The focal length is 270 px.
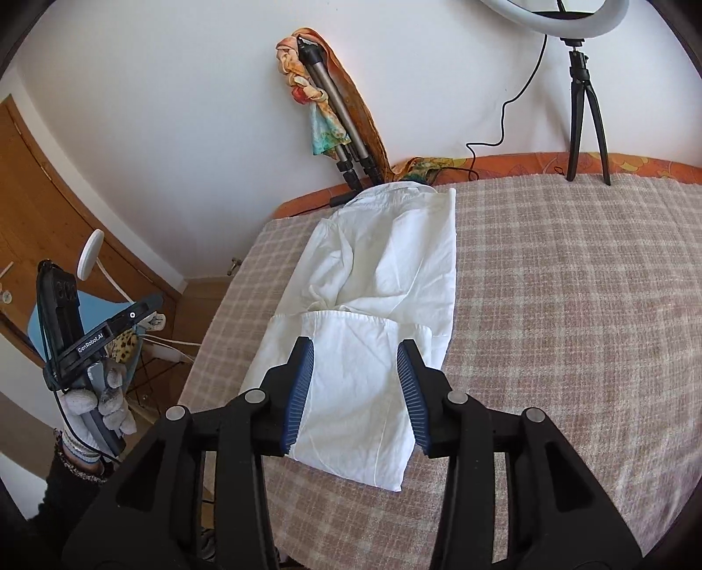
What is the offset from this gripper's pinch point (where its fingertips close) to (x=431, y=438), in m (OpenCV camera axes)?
(0.021, 0.007, -0.068)

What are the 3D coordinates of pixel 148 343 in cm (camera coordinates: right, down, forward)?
(-67.0, 22.5, 68.6)

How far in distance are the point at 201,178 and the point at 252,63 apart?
0.434m

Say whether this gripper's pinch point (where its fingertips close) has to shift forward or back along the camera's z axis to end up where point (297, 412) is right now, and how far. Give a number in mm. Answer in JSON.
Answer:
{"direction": "back", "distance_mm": 52}

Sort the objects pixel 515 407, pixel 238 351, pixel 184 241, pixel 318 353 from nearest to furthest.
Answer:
1. pixel 515 407
2. pixel 318 353
3. pixel 238 351
4. pixel 184 241

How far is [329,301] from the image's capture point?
0.350 meters

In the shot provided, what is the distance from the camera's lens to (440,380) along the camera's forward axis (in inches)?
3.39

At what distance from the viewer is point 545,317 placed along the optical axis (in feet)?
0.742

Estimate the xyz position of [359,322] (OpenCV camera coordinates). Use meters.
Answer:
(0.008, 0.049, 0.288)

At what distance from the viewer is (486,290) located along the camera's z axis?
0.279 metres

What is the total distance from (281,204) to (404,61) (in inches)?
19.68

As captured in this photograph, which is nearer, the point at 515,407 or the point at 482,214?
the point at 515,407

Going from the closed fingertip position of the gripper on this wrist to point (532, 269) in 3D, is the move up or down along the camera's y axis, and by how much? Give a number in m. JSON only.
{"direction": "up", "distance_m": 0.044}

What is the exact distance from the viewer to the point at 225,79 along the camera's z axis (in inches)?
15.94

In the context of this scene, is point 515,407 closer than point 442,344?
Yes

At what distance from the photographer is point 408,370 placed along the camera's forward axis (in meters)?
0.099

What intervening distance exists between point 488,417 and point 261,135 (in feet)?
2.079

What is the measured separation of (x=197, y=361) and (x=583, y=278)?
647mm

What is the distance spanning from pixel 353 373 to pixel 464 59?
47.1cm

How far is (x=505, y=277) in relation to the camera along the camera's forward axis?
0.906 ft

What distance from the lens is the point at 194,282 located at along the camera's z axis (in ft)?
4.943

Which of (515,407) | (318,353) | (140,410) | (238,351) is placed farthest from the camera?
(140,410)

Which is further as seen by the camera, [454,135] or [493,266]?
[454,135]

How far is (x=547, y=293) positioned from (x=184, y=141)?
858mm

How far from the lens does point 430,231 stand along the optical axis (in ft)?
1.169

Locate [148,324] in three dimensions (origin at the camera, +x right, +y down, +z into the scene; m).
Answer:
(-0.555, 0.132, 0.576)

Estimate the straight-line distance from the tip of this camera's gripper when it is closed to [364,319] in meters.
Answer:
0.161
